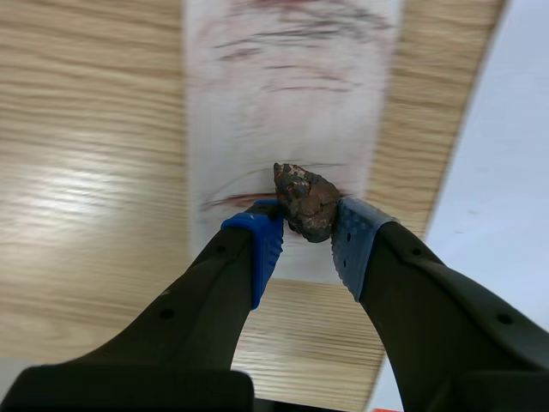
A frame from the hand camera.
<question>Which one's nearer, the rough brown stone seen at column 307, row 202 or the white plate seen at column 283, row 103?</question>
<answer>The white plate</answer>
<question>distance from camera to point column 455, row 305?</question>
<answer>Around 7.9 centimetres</answer>
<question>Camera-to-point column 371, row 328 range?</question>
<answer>Around 15.5 centimetres</answer>
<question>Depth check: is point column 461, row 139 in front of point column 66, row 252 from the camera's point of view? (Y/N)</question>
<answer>Y</answer>
